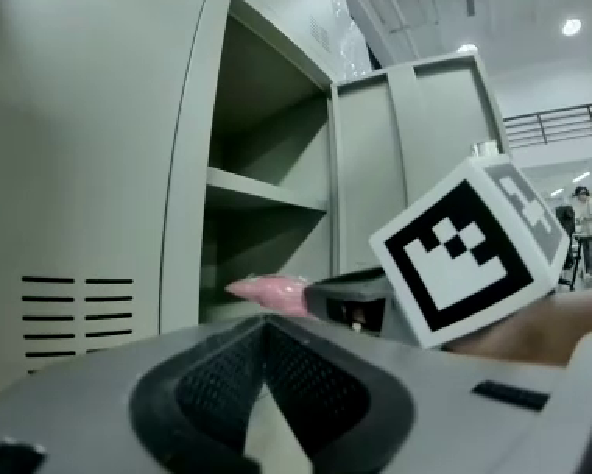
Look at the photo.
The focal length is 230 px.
Input: How far away from the viewer does pixel (469, 123) sit?
Output: About 28.4 centimeters.
Input: Give the depth of the packet at (268, 292) relative to the camera.
Output: About 24.7 centimeters.
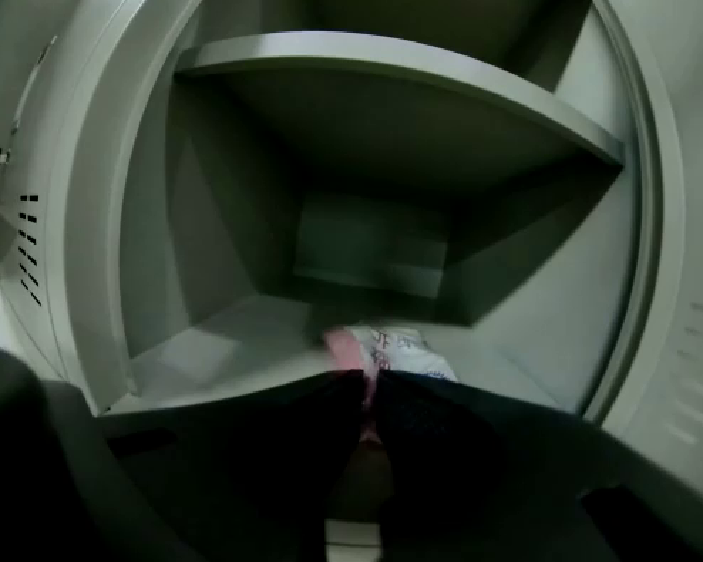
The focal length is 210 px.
Input: How far away from the viewer does pixel (365, 238) sit?
Output: About 44.1 centimeters.
Input: Give the depth of the locker shelf at (399, 69) relative to the camera.
Output: About 7.8 centimeters.
